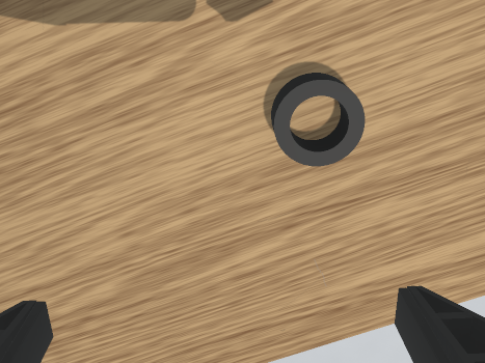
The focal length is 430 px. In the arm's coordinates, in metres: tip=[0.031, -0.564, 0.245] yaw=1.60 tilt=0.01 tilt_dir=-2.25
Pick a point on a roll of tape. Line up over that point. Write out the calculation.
Roll of tape: at (329, 143)
Going straight down, the gripper lands at: (230, 111)
Gap right in the image: about 0.057 m
Gap up in the image: about -0.017 m
Image right, in the arm's axes = (cos(yaw), sin(yaw)) = (cos(1.60), sin(1.60)) = (-0.029, 1.000)
Image up, in the arm's axes = (-sin(yaw), cos(yaw)) = (-1.000, -0.029)
Move = gap right * image right + gap up * image up = 0.057 * (-0.029, 1.000) + (-0.017) * (-1.000, -0.029) = (0.015, 0.057) m
Target = tip + move = (0.031, -0.564) + (0.015, 0.057) = (0.046, -0.507) m
Length of the move = sqrt(0.015^2 + 0.057^2) = 0.059 m
Lined up to begin with (within 0.02 m)? 0.059 >= 0.02, so no
